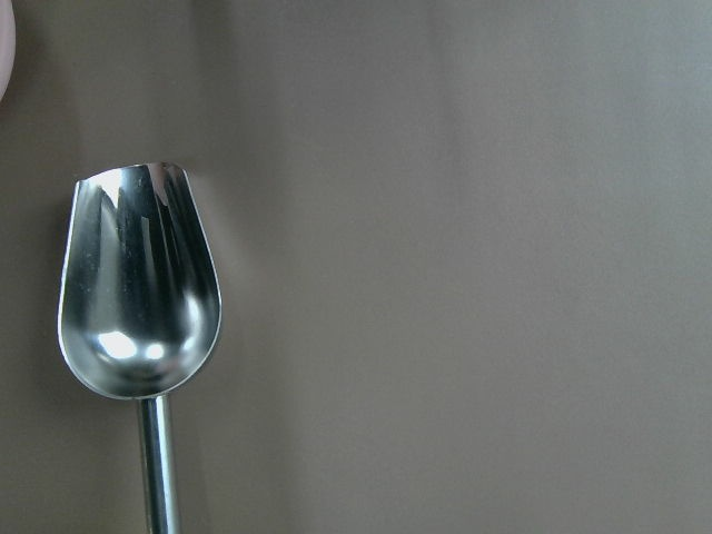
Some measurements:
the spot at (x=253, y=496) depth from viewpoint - 0.347 metres
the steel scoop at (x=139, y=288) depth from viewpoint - 0.320 metres
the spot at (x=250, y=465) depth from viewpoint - 0.346 metres
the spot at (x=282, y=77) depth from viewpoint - 0.339 metres
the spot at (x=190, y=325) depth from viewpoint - 0.319 metres
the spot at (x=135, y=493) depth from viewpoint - 0.345 metres
